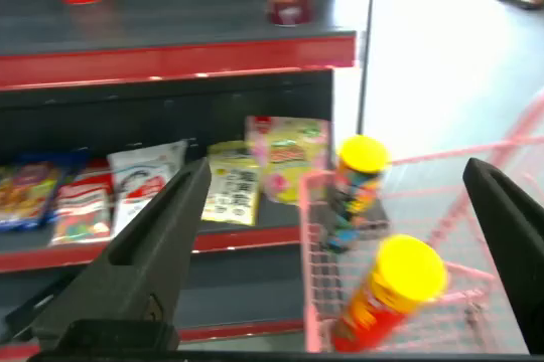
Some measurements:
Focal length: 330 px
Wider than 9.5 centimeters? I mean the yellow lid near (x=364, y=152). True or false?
False.
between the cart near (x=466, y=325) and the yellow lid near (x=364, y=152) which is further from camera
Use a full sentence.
Looking at the cart near (x=466, y=325) and the yellow lid near (x=364, y=152), the one further back is the cart.
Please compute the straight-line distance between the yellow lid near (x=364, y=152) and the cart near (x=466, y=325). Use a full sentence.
Measured point to point, the yellow lid near (x=364, y=152) and the cart near (x=466, y=325) are 85.9 centimeters apart.
